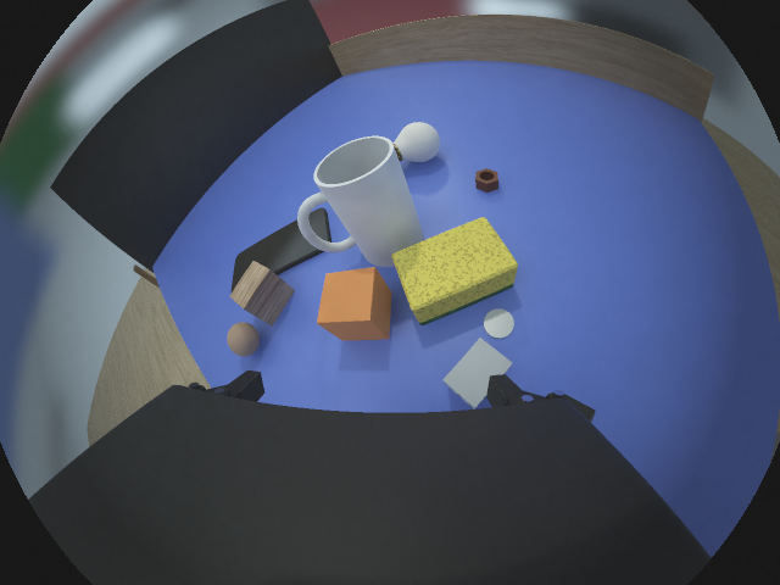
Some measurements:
Q1. Along the gripper's pointing direction, how far is the fingertip plane from the block seen at (262, 293)?
A1. 13.6 centimeters

Q2. Going 4 centimeters along the direction the fingers point: short of the coin still? Answer yes or no.
A2. yes

Q3. State the up/down offset of the cube seen at (356, 305) from the gripper's pointing line in the gripper's own frame.
A3. 1.9 centimeters up

